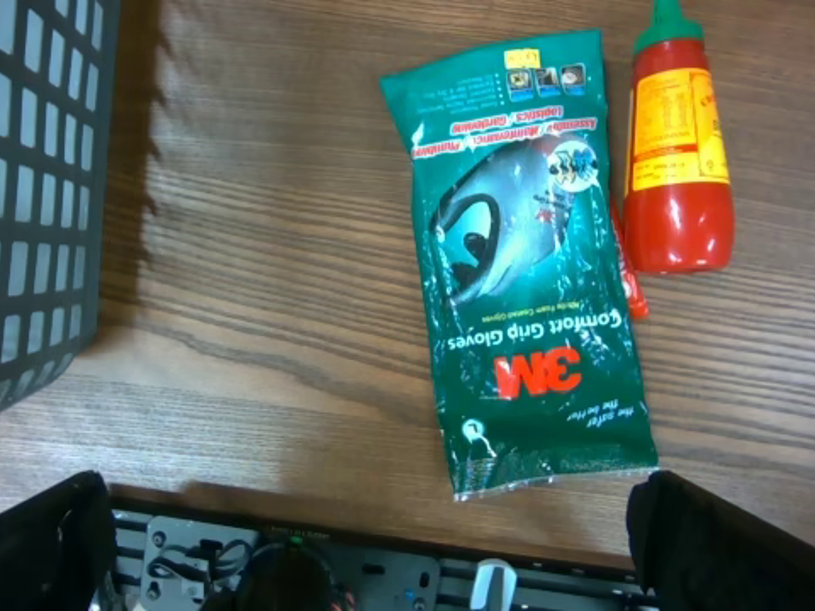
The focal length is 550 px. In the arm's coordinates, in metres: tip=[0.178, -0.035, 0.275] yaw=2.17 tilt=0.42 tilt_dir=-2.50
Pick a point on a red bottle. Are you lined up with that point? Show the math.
Red bottle: pixel (676, 155)
Where the gripper would land: (386, 338)
Error right in the image ~ 0.170 m
Error up in the image ~ 0.115 m
Image right, in the arm's axes = (cos(yaw), sin(yaw)) = (cos(2.17), sin(2.17)) = (-0.564, 0.826)
Image up, in the arm's axes = (-sin(yaw), cos(yaw)) = (-0.826, -0.564)
Move = error right * image right + error up * image up = 0.170 * (-0.564, 0.826) + 0.115 * (-0.826, -0.564) = (-0.191, 0.076) m
New position = tip + move = (0.178, -0.035) + (-0.191, 0.076) = (-0.013, 0.041) m
Distance to move = sqrt((-0.191)**2 + 0.076**2) = 0.206 m
Lined up (within 0.02 m)? 0.206 >= 0.02, so no
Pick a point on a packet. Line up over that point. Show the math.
Packet: pixel (540, 289)
Where the gripper would land: (386, 338)
Error right in the image ~ 0.101 m
Error up in the image ~ 0.035 m
Image right, in the arm's axes = (cos(yaw), sin(yaw)) = (cos(2.17), sin(2.17)) = (-0.564, 0.826)
Image up, in the arm's axes = (-sin(yaw), cos(yaw)) = (-0.826, -0.564)
Move = error right * image right + error up * image up = 0.101 * (-0.564, 0.826) + 0.035 * (-0.826, -0.564) = (-0.086, 0.064) m
New position = tip + move = (0.178, -0.035) + (-0.086, 0.064) = (0.092, 0.029) m
Distance to move = sqrt((-0.086)**2 + 0.064**2) = 0.107 m
Lined up to begin with (within 0.02 m)? 0.107 >= 0.02, so no
